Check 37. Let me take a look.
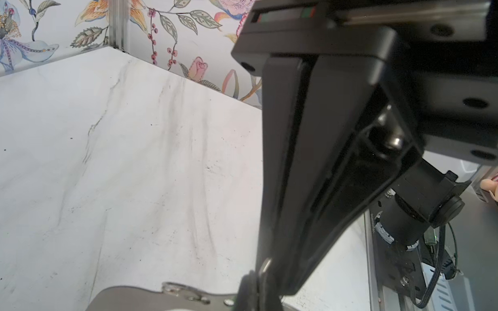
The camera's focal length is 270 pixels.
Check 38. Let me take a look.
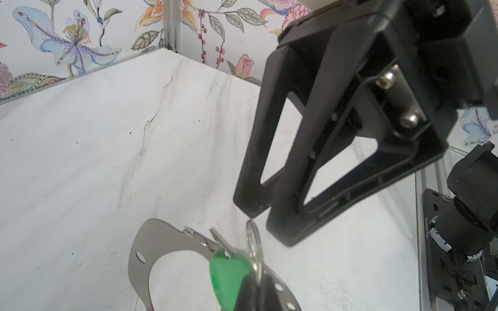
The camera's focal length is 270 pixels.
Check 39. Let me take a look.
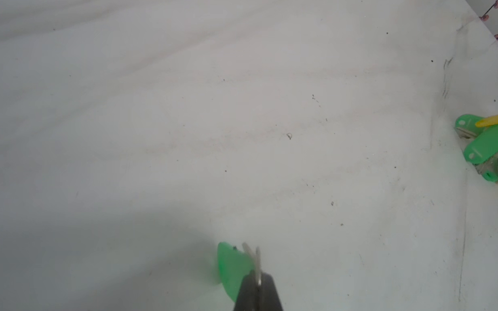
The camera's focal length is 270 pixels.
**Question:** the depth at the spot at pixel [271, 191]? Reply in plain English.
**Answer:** About 17.1 cm.

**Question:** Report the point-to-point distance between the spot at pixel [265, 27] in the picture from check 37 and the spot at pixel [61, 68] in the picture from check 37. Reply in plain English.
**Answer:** Approximately 63.9 cm.

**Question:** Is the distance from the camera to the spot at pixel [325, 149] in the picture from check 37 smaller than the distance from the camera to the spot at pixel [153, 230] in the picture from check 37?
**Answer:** yes

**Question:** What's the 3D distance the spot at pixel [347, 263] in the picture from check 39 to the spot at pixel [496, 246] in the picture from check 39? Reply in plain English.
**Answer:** About 17.3 cm, straight-line.

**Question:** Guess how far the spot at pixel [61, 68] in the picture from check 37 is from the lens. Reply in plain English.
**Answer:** That's 58.5 cm.

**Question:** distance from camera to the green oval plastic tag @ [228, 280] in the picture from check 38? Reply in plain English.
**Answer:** The camera is 12.2 cm from the green oval plastic tag @ [228, 280] in the picture from check 38.

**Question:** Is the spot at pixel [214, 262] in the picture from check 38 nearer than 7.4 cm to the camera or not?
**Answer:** no

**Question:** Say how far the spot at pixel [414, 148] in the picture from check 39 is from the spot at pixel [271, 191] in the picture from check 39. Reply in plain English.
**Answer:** I'd say 16.8 cm.

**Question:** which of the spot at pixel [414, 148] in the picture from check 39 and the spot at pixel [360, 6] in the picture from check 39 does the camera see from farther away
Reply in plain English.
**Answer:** the spot at pixel [360, 6] in the picture from check 39

